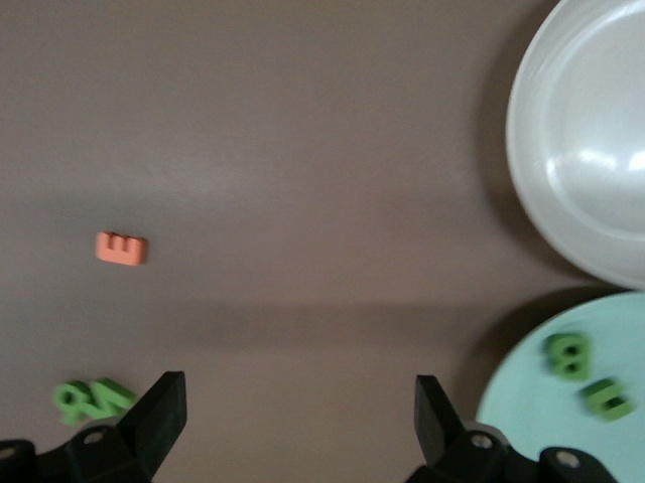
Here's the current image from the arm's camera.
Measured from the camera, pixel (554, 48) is 23.4 centimetres away.
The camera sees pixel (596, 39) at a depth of 23.7 centimetres.
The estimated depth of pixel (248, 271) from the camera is 27.7 centimetres.
